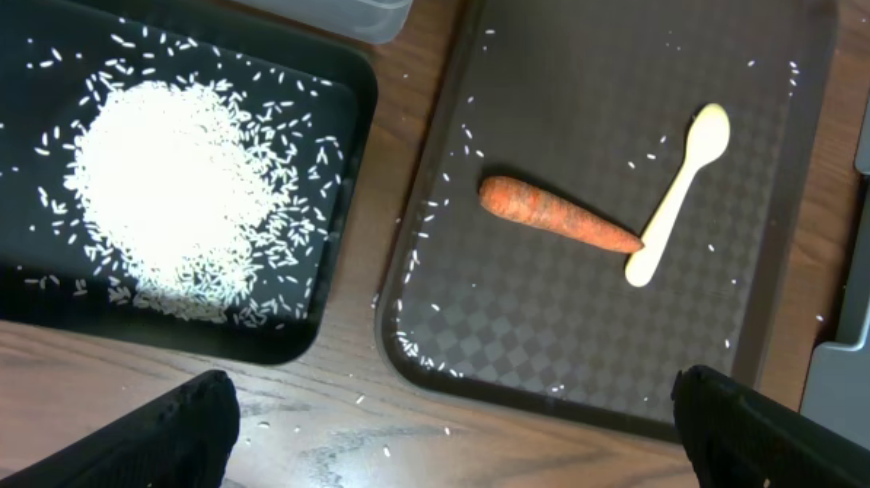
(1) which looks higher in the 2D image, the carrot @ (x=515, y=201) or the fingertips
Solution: The carrot @ (x=515, y=201) is higher in the 2D image.
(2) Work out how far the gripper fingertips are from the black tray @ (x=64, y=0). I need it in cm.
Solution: 33.3 centimeters away.
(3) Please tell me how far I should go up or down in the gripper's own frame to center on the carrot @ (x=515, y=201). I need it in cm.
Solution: Go 4.9 centimeters down.
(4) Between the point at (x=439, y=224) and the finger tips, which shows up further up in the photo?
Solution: In the photo, the point at (x=439, y=224) appears further up.
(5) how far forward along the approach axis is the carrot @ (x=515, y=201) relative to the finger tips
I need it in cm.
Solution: Roughly 21.4 centimeters.
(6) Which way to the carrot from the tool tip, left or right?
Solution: Pretty sure it's right.
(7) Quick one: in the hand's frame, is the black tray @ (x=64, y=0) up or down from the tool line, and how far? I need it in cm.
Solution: Move 7.0 centimeters up.
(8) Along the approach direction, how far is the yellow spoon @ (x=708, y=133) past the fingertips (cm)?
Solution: 29.5 centimeters forward.
